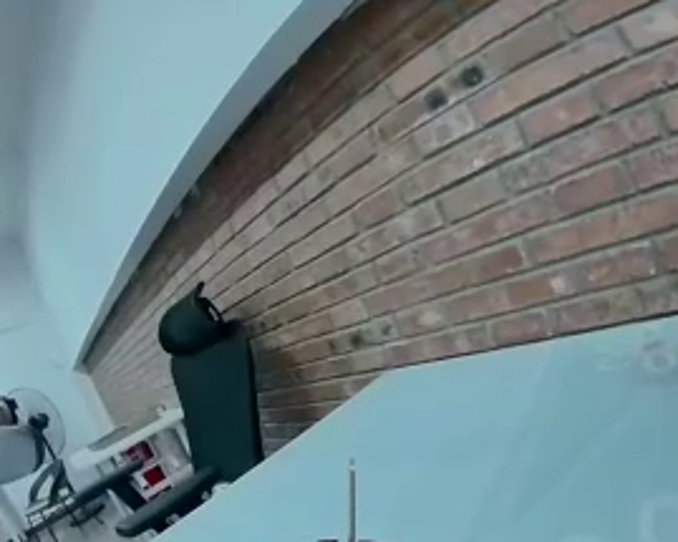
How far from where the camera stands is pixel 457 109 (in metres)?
0.600

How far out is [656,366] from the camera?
333mm

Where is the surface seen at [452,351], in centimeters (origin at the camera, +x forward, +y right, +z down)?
(69.1, 21.5, 14.8)

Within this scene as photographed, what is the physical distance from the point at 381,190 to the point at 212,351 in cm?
65.2

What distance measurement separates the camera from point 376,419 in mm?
551

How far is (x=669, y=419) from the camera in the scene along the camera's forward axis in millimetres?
242

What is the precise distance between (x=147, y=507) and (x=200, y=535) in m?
0.297

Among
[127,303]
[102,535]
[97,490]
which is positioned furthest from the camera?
[102,535]

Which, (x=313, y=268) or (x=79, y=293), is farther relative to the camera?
(x=79, y=293)

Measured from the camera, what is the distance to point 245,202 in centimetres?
101.0

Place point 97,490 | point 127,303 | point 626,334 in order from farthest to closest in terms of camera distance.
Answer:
point 127,303, point 97,490, point 626,334

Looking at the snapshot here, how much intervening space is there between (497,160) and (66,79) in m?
1.758

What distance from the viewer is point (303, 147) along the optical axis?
836mm

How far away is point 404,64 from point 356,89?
108mm

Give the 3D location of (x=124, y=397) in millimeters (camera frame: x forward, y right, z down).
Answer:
(2521, -1601, 872)

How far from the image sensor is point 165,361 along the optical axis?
5.677ft

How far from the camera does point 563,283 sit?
537 mm

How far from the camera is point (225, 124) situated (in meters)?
0.857

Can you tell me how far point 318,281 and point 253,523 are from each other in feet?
1.919

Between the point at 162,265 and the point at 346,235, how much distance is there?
95.8 cm

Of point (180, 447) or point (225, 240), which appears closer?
point (225, 240)

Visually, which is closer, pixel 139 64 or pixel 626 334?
pixel 626 334

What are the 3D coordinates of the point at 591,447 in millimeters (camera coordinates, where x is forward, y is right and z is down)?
(264, 217, 142)
